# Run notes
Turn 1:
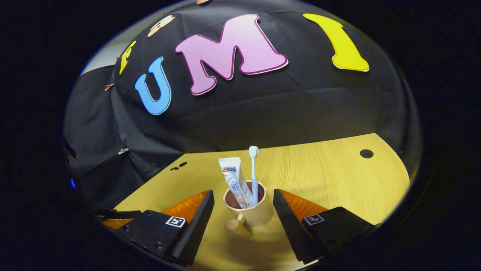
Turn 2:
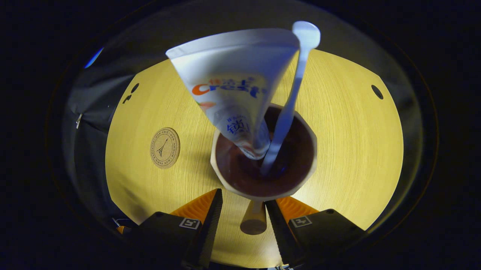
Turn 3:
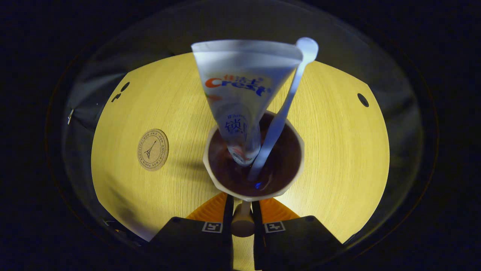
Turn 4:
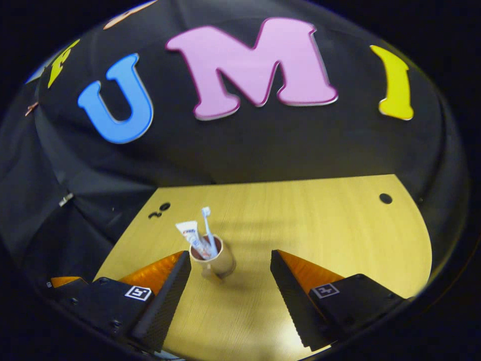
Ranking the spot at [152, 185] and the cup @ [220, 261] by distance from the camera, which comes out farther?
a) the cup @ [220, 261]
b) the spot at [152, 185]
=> b
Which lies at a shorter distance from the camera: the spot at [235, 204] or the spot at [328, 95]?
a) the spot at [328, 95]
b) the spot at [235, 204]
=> a
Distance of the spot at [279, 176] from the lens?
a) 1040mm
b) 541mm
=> b
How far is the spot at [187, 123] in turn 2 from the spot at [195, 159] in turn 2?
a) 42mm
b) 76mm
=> b
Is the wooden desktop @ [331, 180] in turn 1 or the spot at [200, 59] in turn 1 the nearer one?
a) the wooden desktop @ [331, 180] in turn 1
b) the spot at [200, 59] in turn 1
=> a
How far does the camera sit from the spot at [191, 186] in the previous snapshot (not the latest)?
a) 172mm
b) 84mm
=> a
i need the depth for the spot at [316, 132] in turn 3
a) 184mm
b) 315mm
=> a
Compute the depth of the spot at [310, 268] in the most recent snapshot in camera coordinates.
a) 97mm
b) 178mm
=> a
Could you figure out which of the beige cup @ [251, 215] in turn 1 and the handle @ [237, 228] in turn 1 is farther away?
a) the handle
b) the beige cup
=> b
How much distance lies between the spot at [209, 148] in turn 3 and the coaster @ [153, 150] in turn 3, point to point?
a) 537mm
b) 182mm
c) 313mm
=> b
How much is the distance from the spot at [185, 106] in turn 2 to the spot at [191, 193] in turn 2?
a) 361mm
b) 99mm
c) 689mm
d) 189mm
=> d
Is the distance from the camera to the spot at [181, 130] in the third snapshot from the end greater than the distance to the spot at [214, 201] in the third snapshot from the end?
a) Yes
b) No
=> a
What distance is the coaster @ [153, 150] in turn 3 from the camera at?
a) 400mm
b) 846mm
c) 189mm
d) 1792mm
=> c
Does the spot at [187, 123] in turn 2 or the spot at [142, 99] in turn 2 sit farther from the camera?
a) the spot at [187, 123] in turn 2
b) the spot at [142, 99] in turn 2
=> b
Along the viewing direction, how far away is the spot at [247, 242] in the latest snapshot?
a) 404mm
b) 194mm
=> a
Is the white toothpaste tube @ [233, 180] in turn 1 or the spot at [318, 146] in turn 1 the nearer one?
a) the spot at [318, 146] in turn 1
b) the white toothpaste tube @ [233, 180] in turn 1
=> b
